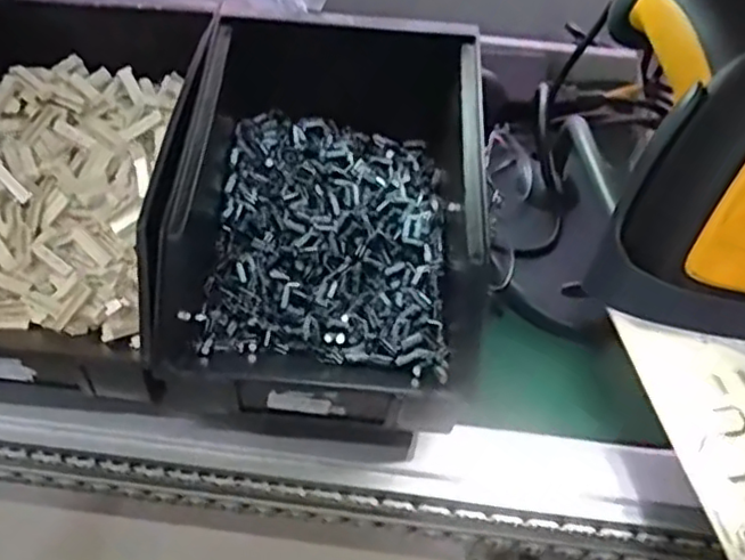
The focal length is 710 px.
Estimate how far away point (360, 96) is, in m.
0.35
